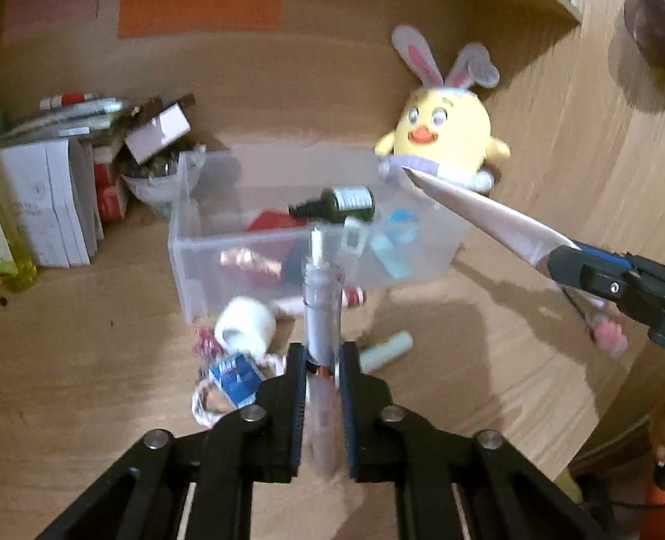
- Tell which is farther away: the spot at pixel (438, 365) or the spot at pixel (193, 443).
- The spot at pixel (438, 365) is more distant.
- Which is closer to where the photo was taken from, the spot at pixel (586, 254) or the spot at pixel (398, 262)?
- The spot at pixel (586, 254) sits closer.
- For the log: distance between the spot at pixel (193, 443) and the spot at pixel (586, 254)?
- ~7.1 inches
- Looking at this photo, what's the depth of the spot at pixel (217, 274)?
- 8.3 inches from the camera.
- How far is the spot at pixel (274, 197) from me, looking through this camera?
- It's roughly 14.3 inches from the lens.
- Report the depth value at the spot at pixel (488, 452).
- Close to 2.4 inches.
